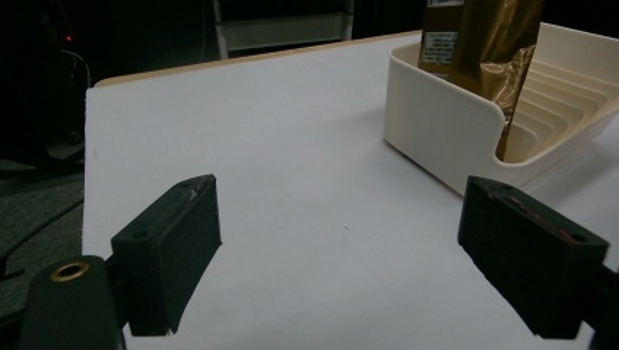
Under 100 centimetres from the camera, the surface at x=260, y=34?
no

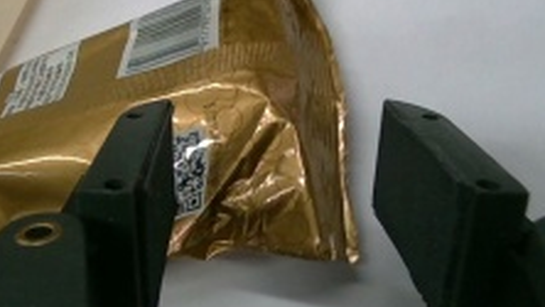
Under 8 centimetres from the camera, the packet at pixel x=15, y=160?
no

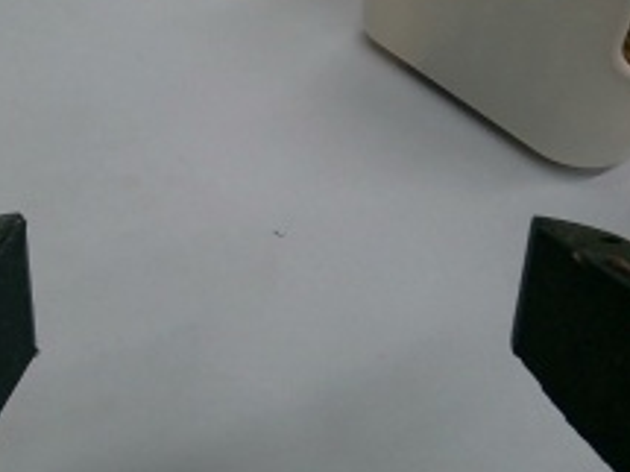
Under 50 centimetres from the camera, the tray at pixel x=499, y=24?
yes

